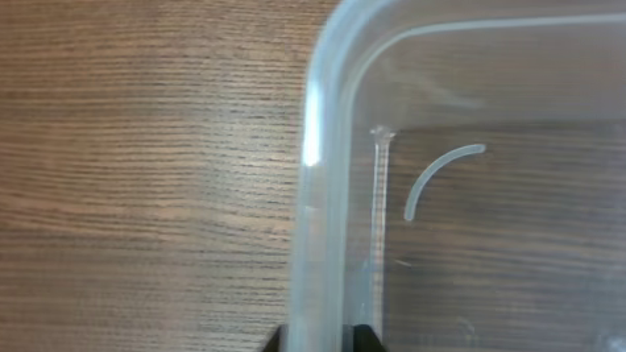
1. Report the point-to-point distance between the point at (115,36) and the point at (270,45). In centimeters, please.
6.6 centimetres
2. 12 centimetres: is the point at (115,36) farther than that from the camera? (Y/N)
Y
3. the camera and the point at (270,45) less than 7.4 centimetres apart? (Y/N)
N
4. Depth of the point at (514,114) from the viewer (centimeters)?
15.3 centimetres
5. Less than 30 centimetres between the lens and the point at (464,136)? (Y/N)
Y
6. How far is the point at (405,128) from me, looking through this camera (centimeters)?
15.9 centimetres
